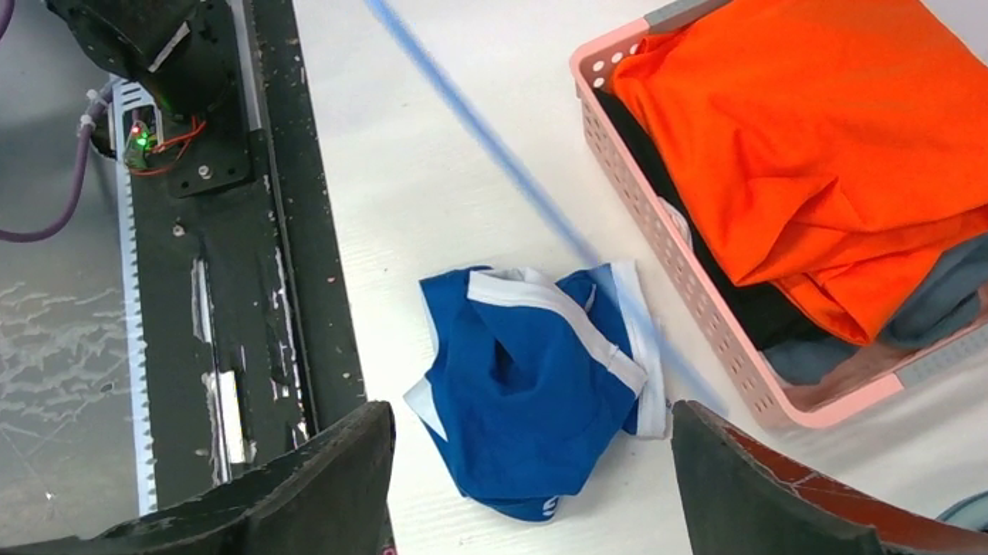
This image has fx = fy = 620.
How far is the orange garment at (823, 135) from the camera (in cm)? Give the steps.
Physical size ≈ 19.5 cm
Edges: (702, 236), (949, 32)
Size in pixels = √((949 − 702)² + (236 − 32)²) = 320 px
Distance from the camera = focal length × physical size ÷ size in pixels = 620 × 19.5 ÷ 320 = 37.8 cm
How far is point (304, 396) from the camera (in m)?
0.455
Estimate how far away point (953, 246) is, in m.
0.380
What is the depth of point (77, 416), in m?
0.454
